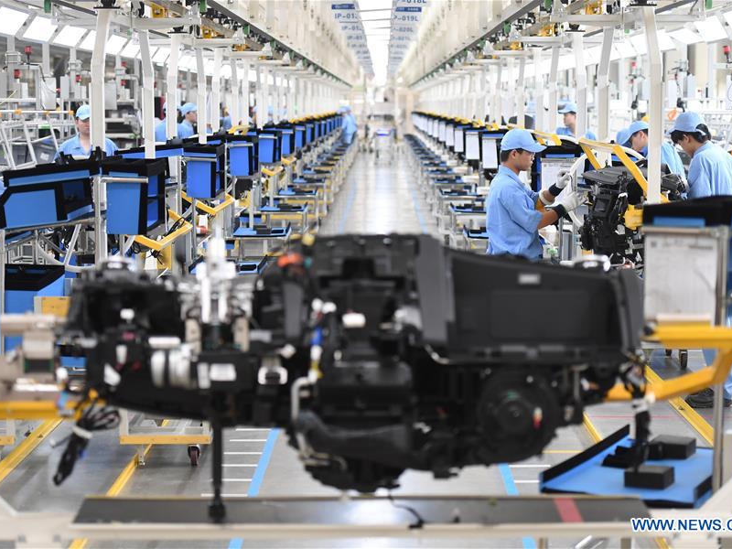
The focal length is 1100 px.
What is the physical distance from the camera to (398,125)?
3841cm

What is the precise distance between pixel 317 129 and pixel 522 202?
1497 cm

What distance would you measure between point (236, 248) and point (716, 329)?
960 centimetres

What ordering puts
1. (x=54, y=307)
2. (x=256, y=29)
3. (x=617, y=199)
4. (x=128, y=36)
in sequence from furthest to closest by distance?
(x=128, y=36) > (x=256, y=29) > (x=617, y=199) > (x=54, y=307)

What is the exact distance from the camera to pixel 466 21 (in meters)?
15.3

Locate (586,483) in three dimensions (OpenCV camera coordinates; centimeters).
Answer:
(74, 70, 371)

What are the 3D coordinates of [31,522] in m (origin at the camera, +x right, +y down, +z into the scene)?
(-0.95, 0.70, 3.12)

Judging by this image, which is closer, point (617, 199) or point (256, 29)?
point (617, 199)

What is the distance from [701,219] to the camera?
340 cm

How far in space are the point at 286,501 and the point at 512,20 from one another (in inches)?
343

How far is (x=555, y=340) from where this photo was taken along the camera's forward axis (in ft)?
10.0

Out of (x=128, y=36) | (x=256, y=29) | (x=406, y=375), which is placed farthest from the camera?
(x=128, y=36)

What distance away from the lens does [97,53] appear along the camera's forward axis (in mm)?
6125

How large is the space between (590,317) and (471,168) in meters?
12.5

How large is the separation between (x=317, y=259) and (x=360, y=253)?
122 mm

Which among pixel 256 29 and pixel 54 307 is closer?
pixel 54 307

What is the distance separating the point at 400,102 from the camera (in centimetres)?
4335

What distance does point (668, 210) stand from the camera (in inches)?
136

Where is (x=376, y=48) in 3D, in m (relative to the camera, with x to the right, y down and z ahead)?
(0.42, -9.05, 44.25)

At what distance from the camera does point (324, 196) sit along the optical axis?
16.9 m

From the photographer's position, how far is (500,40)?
1350 centimetres

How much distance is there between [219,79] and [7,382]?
1033cm
